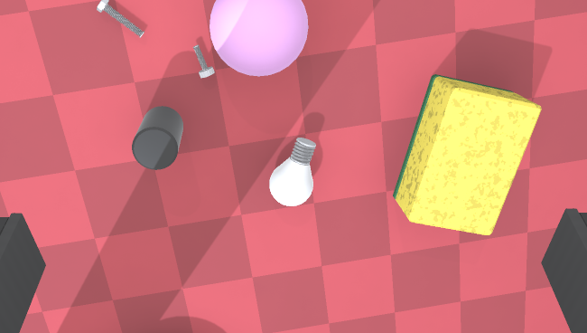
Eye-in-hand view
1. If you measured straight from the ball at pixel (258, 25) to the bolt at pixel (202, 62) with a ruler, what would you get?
6.6 cm
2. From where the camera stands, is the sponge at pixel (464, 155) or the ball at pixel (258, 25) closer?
The ball
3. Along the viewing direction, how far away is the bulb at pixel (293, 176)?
36.5 cm
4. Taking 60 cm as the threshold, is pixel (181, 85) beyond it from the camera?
No
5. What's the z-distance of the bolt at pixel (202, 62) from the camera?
35.1 cm
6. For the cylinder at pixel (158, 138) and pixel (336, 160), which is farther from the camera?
Pixel (336, 160)
